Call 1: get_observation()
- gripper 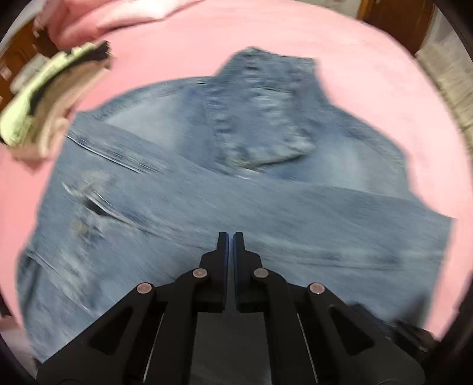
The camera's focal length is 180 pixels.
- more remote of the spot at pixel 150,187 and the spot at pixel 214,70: The spot at pixel 214,70.
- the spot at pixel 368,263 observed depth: 136 mm.
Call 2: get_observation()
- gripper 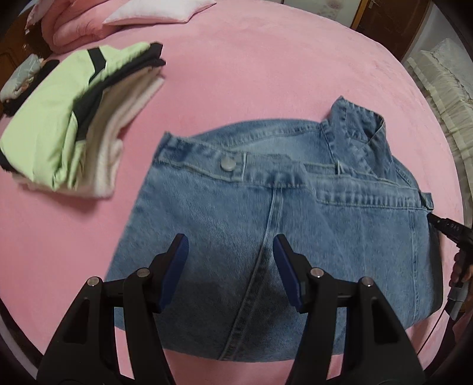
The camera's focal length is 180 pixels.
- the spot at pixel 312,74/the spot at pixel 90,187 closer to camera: The spot at pixel 90,187.
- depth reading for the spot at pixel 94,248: 187 mm.
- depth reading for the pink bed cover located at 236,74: 313 mm.
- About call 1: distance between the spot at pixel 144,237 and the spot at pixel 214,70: 270 mm.
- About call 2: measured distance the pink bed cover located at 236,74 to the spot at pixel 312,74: 189 mm.
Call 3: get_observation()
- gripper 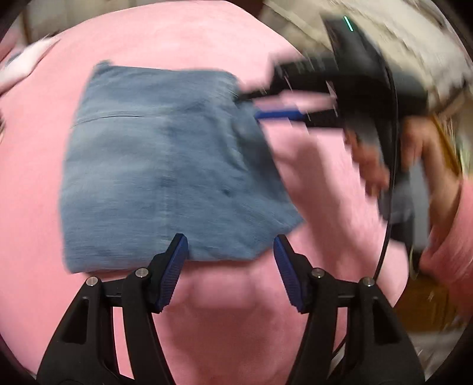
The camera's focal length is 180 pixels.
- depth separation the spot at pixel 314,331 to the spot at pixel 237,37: 424 mm.
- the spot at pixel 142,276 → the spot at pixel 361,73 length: 155 mm.
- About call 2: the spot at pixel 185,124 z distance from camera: 259 mm.
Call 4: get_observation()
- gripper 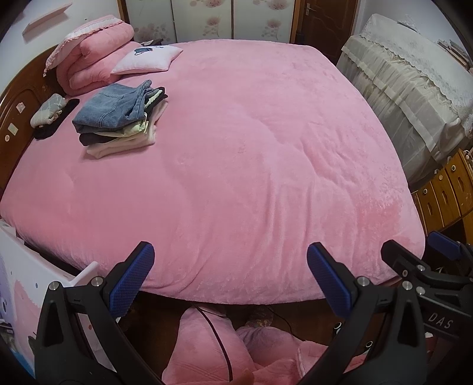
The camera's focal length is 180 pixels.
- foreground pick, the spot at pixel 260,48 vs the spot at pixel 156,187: The spot at pixel 156,187.
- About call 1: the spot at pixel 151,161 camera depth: 171 mm.
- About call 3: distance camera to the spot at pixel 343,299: 63 mm.
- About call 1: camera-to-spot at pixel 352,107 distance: 225 mm.
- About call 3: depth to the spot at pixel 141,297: 58 mm.
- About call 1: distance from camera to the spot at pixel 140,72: 273 mm.
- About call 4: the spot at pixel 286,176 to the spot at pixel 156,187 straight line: 384 mm.
